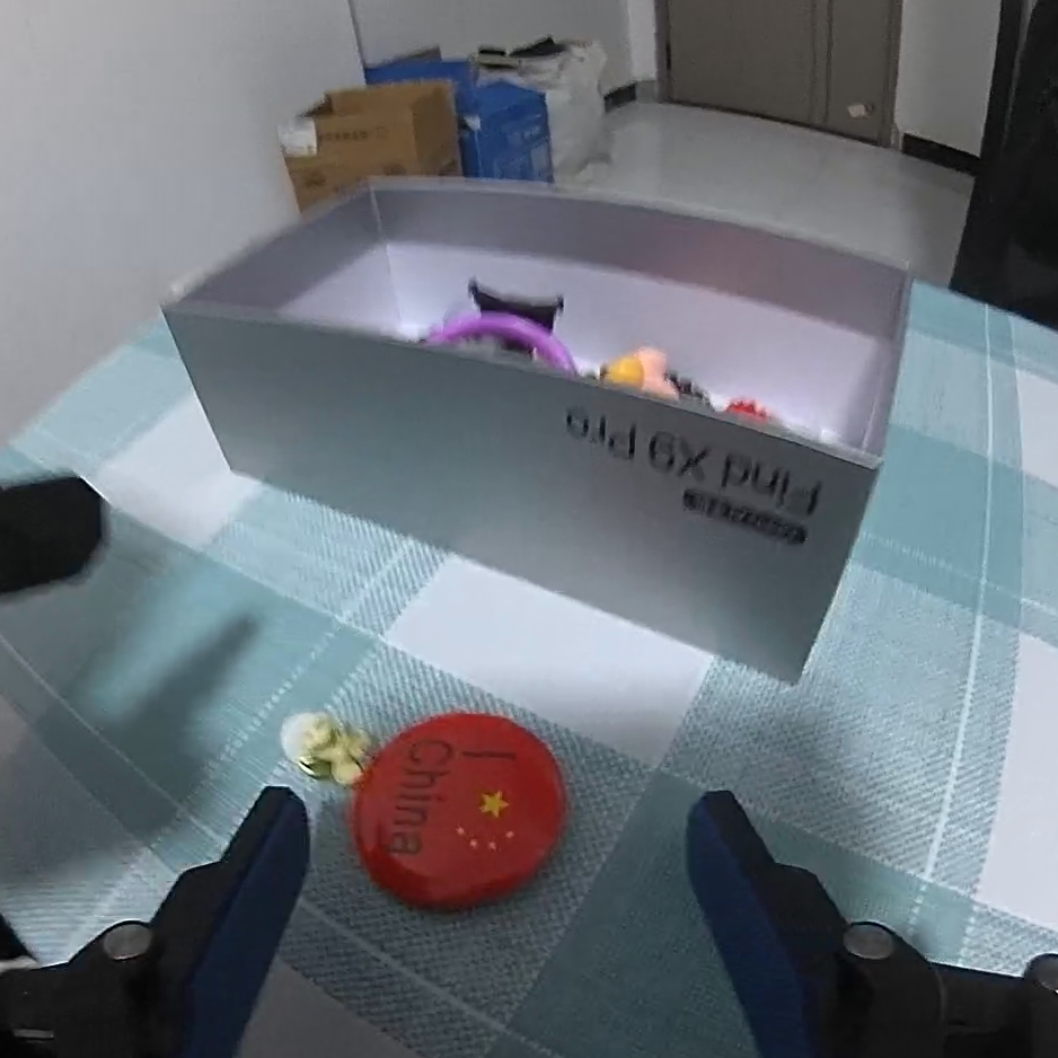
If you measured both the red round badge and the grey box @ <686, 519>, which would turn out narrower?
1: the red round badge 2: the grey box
1
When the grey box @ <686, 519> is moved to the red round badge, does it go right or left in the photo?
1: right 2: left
2
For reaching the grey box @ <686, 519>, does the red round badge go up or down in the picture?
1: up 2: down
1
